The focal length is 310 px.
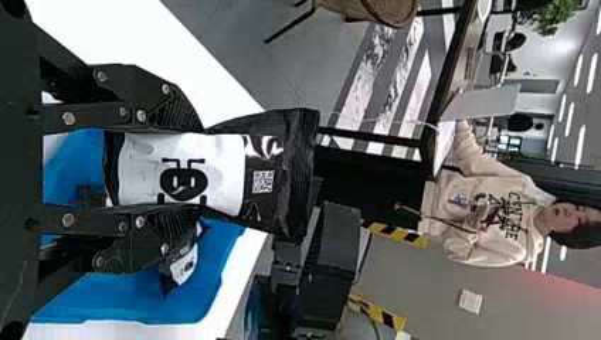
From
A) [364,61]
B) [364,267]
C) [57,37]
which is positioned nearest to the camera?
[57,37]

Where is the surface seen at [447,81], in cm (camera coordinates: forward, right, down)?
(128.3, 61.5, -36.8)

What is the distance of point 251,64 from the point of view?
1.631 meters

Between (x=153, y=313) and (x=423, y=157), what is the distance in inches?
44.20

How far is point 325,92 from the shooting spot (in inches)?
89.30

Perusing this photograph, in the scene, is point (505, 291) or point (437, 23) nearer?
point (505, 291)

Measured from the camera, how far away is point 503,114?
1020 mm

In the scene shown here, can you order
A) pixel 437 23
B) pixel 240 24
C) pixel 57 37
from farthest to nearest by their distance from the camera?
1. pixel 437 23
2. pixel 240 24
3. pixel 57 37

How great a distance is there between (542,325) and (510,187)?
1.137 m

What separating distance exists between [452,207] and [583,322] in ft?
4.086

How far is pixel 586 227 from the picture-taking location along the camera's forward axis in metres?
1.193

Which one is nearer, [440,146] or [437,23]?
[440,146]

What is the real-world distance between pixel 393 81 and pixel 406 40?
0.557m

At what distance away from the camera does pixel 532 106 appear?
8.815 metres

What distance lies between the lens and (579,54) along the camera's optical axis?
25.432 ft

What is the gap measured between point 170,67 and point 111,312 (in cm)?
36.0

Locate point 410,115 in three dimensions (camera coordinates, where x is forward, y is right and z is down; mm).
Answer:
(4072, 1455, -712)

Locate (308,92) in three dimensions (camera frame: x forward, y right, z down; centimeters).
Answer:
(209.0, 5.0, -51.9)

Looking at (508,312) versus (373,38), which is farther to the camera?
(373,38)

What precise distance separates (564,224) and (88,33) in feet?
5.341

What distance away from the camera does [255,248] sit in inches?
28.48

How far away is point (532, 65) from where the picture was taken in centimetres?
836.9

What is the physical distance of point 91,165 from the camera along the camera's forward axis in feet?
1.302
